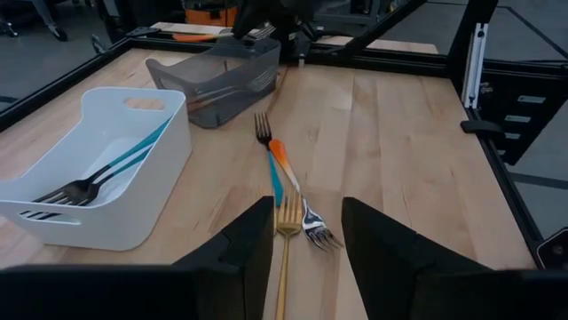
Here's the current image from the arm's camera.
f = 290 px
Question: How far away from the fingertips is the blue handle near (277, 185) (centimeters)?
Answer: Looks like 25.5 cm.

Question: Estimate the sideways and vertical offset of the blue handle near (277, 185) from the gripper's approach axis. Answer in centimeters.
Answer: The sideways and vertical offset from the gripper's axis to the blue handle near (277, 185) is 2.2 cm to the left and 9.5 cm down.

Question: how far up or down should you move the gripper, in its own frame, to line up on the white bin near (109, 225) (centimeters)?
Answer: For the arm to point straight at the white bin near (109, 225), its up/down shift in gripper coordinates is 8.6 cm down.

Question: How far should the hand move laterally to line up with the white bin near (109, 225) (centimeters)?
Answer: For the white bin near (109, 225): 17.0 cm to the left.

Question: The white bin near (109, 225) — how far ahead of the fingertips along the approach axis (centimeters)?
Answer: 12.6 cm more.

